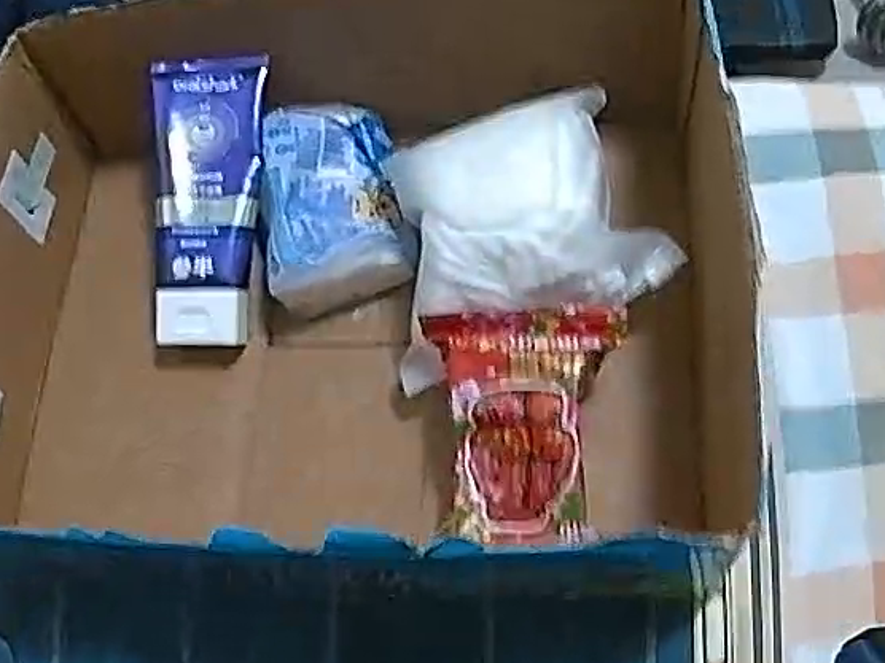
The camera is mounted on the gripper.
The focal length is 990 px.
On a mirror-reversed display of this view, which side of the red snack pack would the purple tube show up on, left or right? right
If this photo were rotated 90 degrees counterclockwise, would the red snack pack be below or above the purple tube? above
If a banner gradually covered the image from the bottom up, which of the purple tube or the red snack pack would be hidden first? the red snack pack
